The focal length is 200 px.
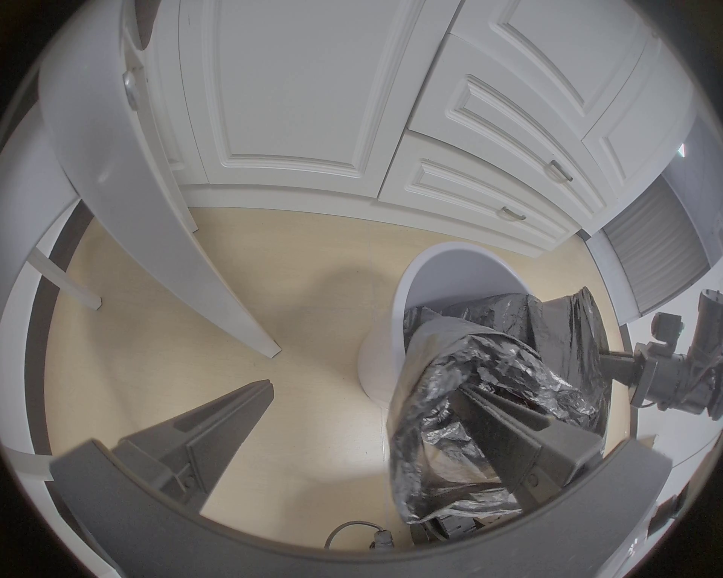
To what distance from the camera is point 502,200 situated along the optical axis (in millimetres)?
421

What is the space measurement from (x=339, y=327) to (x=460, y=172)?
425mm

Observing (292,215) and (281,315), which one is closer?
(281,315)

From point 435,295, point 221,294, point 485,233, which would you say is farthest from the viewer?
point 485,233

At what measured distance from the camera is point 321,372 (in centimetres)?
33.3

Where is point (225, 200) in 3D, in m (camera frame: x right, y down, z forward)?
(-0.340, -0.224, 0.405)

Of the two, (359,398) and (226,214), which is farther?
(226,214)

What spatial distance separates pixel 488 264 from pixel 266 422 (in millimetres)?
414

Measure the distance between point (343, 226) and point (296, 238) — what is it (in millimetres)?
126

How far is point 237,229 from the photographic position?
0.414m

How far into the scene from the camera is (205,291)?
0.308 ft

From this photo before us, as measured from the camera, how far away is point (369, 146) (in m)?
0.321

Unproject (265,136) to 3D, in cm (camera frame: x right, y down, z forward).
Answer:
(-17.6, -28.3, 28.1)

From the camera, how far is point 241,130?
0.258m

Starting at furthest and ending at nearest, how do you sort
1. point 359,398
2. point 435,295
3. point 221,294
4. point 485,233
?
point 485,233 → point 359,398 → point 435,295 → point 221,294

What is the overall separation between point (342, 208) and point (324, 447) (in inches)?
20.36

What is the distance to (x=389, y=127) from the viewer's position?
28.3cm

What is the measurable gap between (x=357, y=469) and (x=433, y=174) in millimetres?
601

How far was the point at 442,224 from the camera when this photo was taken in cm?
53.0

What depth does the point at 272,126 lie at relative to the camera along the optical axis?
26.6 centimetres

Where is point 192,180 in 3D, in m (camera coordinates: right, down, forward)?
(-0.388, -0.252, 0.326)

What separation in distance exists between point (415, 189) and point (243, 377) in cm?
52.5

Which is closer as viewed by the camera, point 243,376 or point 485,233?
point 243,376
